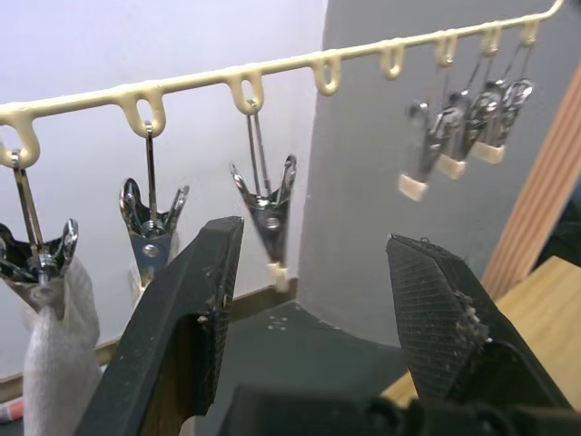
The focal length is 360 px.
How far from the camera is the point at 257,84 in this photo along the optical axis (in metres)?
0.141

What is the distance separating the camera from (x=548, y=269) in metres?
0.472

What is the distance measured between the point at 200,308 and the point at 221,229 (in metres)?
0.026

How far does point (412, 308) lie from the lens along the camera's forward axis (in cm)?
8.7

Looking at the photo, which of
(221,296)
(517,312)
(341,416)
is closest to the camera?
(341,416)

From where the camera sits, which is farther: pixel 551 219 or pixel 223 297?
pixel 551 219

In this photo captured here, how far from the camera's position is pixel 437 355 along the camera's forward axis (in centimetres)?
7.4

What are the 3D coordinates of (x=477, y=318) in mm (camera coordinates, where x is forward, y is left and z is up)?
(66, -35, -18)

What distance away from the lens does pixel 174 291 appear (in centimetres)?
6.8

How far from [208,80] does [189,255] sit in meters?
0.085

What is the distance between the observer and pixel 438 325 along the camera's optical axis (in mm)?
74

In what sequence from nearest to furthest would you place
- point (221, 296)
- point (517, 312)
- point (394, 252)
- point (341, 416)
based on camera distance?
point (341, 416)
point (221, 296)
point (394, 252)
point (517, 312)

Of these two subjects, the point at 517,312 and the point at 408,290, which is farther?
the point at 517,312

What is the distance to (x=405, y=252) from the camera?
9.5 cm

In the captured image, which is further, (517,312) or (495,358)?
(517,312)

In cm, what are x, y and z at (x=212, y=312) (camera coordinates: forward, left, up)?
(6.4, 1.4, -1.7)

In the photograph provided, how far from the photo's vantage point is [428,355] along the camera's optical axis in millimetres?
77

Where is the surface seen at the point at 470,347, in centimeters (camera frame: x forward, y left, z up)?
(6.4, -3.3, -2.3)

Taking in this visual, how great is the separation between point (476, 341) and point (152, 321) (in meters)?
0.057

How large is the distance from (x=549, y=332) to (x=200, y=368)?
449mm

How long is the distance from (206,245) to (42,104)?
0.098 meters

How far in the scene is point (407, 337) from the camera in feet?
0.288

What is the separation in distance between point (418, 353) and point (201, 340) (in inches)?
1.91
